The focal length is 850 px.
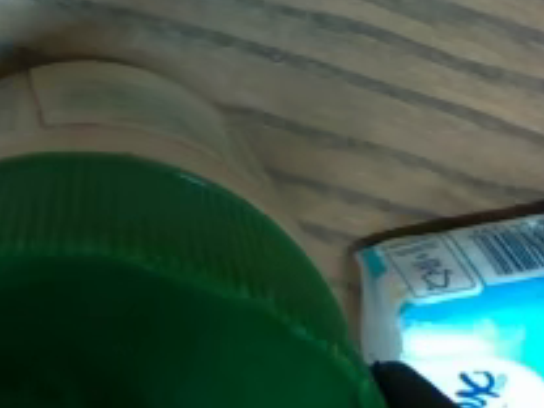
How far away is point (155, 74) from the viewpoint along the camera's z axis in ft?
0.492

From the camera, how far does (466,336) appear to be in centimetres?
15.3

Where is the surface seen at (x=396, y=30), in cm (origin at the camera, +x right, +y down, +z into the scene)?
(2.2, -3.1, 15.8)

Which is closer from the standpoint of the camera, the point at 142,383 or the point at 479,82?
the point at 142,383

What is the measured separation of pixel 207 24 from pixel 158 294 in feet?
0.294

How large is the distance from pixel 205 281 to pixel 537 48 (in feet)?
0.373

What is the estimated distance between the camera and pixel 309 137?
0.531ft

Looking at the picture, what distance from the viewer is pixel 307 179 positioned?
165 mm

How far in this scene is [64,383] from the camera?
0.229ft

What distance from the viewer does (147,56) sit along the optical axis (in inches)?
5.87

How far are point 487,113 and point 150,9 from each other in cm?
6.6

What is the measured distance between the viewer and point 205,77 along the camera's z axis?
6.02 inches

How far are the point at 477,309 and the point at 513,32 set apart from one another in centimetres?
5.0

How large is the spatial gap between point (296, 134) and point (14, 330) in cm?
10.0

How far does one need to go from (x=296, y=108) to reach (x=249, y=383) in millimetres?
91

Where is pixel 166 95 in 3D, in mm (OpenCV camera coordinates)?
(-18, -19, 145)

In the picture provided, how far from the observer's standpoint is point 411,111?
0.164 meters

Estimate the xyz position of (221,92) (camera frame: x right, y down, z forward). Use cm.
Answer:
(-0.9, -2.0, 15.5)

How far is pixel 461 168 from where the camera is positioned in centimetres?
17.1
